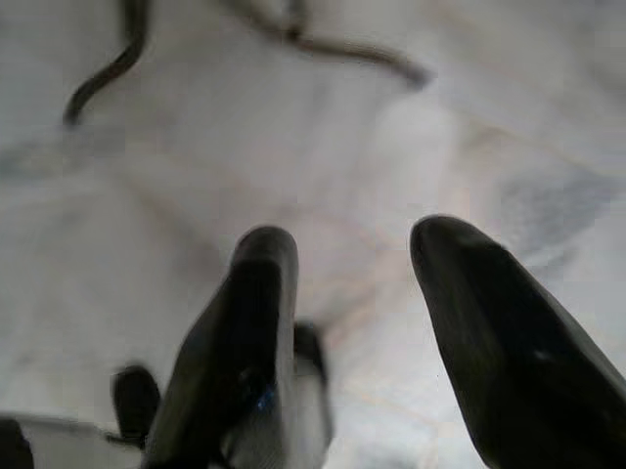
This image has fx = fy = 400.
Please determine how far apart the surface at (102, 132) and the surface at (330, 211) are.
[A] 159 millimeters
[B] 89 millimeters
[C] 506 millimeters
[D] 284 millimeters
C
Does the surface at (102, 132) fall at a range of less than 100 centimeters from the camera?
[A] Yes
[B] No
A
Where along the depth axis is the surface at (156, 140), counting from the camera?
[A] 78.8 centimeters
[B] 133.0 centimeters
A
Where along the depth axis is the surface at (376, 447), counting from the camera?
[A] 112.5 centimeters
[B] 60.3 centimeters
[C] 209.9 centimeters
B
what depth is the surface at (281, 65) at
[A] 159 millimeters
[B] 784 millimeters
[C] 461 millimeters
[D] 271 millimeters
B
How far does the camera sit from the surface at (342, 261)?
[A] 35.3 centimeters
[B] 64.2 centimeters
B
